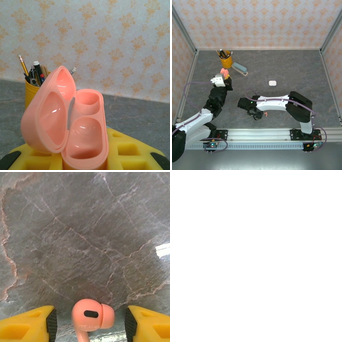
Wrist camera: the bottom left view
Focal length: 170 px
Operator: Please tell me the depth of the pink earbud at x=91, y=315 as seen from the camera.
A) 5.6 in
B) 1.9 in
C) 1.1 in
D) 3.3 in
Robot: D) 3.3 in
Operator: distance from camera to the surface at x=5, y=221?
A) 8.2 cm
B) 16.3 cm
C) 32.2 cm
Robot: A) 8.2 cm
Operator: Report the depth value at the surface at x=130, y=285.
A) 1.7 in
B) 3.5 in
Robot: B) 3.5 in
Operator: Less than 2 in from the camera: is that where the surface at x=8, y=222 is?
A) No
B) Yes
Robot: A) No
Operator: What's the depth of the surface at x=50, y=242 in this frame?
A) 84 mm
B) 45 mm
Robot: A) 84 mm
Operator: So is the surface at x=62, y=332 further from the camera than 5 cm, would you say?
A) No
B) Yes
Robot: B) Yes
